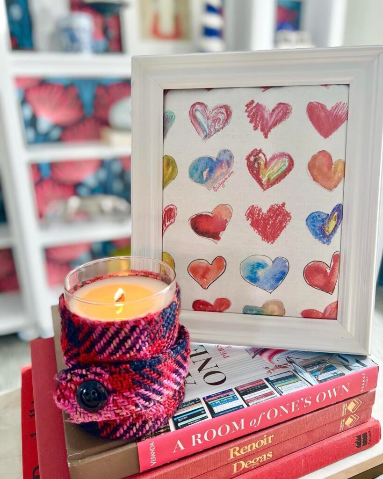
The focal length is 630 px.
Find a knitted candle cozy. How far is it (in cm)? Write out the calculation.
Location: (122, 372)
Opposite edges: (59, 406), (187, 335)
Size in pixels = √((187 − 59)² + (406 − 335)²) = 146 px
Real size ≈ 11.4 cm
Depth = focal length × real size ÷ size in pixels = 630 × 11.4 ÷ 146 = 49.2 cm
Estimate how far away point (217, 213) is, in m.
0.587
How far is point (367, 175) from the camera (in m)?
0.555
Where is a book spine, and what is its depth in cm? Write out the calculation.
Location: (252, 419)
Opposite edges: (139, 457), (376, 375)
Size in pixels = √((376 − 139)² + (457 − 375)²) = 251 px
Real size ≈ 21.1 cm
Depth = focal length × real size ÷ size in pixels = 630 × 21.1 ÷ 251 = 53.0 cm
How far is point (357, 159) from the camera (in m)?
0.556
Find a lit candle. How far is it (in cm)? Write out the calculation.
Location: (119, 288)
Opposite edges: (64, 294), (174, 283)
Size in pixels = √((174 − 64)² + (294 − 283)²) = 111 px
Real size ≈ 9.4 cm
Depth = focal length × real size ÷ size in pixels = 630 × 9.4 ÷ 111 = 53.4 cm
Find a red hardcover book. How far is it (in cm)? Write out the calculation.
Location: (256, 412)
Opposite edges: (139, 452), (370, 360)
Size in pixels = √((370 − 139)² + (452 − 360)²) = 249 px
Real size ≈ 21.4 cm
Depth = focal length × real size ÷ size in pixels = 630 × 21.4 ÷ 249 = 54.1 cm
